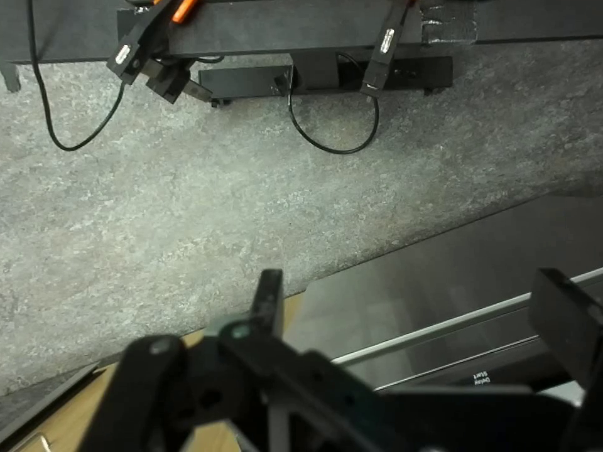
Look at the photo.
Please tell me the depth of the surface at column 7, row 85 as seen from the camera. [meters]
Maybe 1.23 meters.
Could you figure out which of the surface at column 197, row 178 and the surface at column 203, row 34 is farther away?
The surface at column 197, row 178, by depth.
I want to know how far the surface at column 103, row 400 is from the camera. [meters]
It's 0.09 meters away.
Need depth of the surface at column 352, row 255 from the camera. [meters]
1.21 meters or so.
Quick check: how far is the surface at column 108, row 351 from the surface at column 203, row 34? [meters]
Just about 1.10 meters.
Taking 3 meters as the threshold, is the surface at column 238, row 144 beyond it from the camera? Return a boolean.
False
Is the surface at column 108, row 351 less than 2.9 meters away from where the picture was taken? Return a boolean.
True
